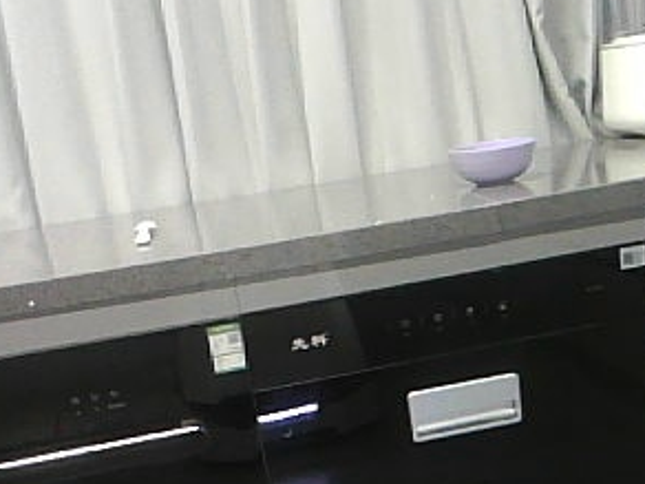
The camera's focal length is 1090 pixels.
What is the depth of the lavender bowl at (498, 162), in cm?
160.8
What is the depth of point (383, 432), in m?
1.546
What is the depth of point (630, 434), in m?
1.629
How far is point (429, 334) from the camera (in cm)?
152.3
